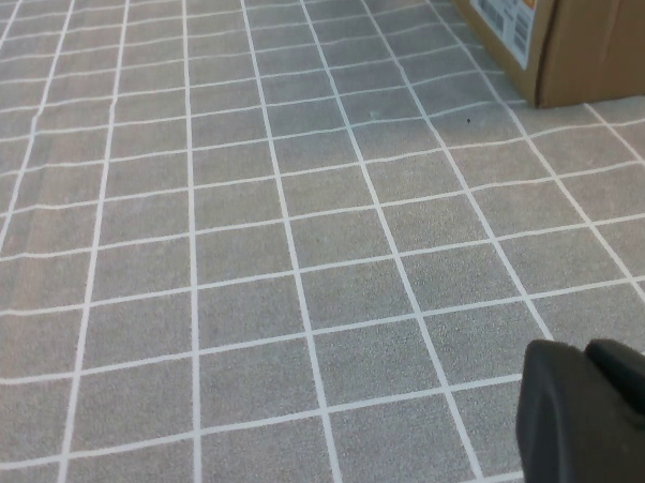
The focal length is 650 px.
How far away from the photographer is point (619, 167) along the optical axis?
0.35m

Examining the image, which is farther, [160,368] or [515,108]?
[515,108]

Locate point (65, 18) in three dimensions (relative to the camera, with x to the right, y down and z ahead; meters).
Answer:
(-0.207, -0.180, 0.536)

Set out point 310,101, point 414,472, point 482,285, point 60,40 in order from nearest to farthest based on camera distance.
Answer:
point 414,472 → point 482,285 → point 310,101 → point 60,40

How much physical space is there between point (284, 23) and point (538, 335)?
1.116 feet

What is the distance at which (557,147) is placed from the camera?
0.36m

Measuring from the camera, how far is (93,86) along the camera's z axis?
44.9 centimetres

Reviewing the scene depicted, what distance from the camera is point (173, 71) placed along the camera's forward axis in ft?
1.51

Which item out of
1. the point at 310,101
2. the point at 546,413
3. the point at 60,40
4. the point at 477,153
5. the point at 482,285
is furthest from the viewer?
the point at 60,40

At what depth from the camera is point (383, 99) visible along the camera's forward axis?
0.41m

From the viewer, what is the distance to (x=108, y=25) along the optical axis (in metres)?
0.52

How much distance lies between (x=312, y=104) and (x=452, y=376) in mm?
222

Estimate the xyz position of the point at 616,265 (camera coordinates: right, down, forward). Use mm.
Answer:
(132, 11, 294)

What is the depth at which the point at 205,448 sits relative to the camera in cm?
23.7

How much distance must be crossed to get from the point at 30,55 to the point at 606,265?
0.42 m

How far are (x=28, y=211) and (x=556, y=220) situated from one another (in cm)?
27.2

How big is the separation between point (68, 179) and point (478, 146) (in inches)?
9.13

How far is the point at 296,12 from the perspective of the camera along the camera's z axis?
1.711ft

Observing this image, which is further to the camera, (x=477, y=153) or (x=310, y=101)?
(x=310, y=101)

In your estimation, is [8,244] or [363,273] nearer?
[363,273]

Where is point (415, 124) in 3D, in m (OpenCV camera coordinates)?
(0.055, -0.070, 0.390)

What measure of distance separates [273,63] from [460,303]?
0.25 metres

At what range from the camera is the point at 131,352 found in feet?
0.90
